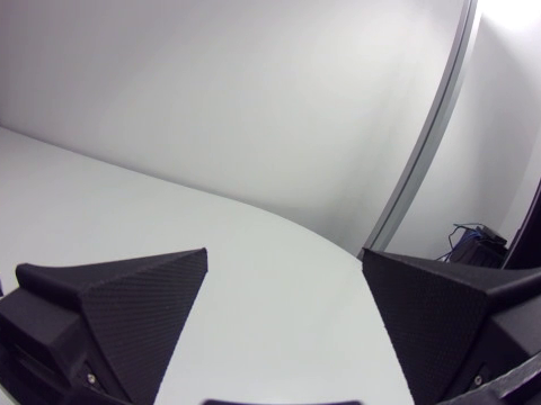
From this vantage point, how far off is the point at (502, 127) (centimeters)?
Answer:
Looks like 90.3 centimeters.
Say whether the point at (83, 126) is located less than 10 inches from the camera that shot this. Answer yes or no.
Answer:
No.
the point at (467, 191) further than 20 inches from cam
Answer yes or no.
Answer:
Yes.
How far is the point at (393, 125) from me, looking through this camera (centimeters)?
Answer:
82.6 centimeters.
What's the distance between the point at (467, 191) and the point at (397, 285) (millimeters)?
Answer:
Approximately 1356 millimeters.
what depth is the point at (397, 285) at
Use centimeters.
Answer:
Looks like 8.0 centimeters.
